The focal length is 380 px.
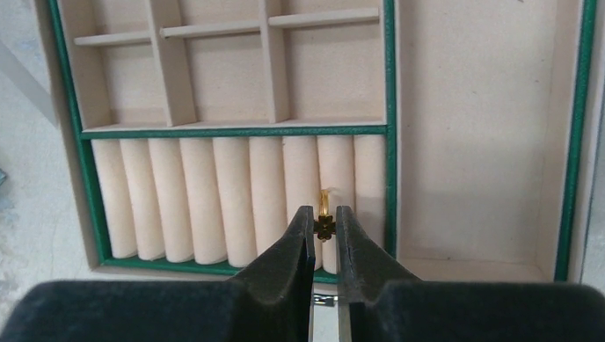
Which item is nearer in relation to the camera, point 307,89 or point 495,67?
point 495,67

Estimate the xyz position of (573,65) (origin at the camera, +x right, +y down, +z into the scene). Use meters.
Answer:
(0.093, -0.036, 0.123)

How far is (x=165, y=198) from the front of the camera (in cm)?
18.6

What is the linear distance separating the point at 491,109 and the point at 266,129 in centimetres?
9.2

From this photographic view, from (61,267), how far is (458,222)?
0.286 meters

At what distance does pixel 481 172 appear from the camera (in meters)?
0.155

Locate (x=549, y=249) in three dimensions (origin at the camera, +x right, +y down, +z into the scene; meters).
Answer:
(0.097, 0.031, 0.143)

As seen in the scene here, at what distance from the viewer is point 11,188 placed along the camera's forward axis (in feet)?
0.953

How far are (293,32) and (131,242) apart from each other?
130 millimetres

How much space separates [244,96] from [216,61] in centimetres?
2.0

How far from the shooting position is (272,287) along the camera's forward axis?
74 millimetres

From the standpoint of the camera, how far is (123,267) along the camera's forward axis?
0.200 meters

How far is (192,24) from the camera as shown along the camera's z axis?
176 millimetres

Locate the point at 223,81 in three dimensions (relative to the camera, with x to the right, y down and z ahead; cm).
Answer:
(-3.6, -4.1, 17.9)

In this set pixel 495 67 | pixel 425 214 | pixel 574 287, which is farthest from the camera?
pixel 425 214

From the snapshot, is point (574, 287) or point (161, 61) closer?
point (574, 287)

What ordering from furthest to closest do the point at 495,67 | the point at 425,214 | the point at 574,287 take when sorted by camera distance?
the point at 425,214 → the point at 495,67 → the point at 574,287

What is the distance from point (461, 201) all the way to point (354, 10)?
0.090 m

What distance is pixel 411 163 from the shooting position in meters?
0.162

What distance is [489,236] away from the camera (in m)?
0.160

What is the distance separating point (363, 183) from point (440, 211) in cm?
3.9

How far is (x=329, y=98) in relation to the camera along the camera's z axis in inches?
6.52

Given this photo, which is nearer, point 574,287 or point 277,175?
point 574,287
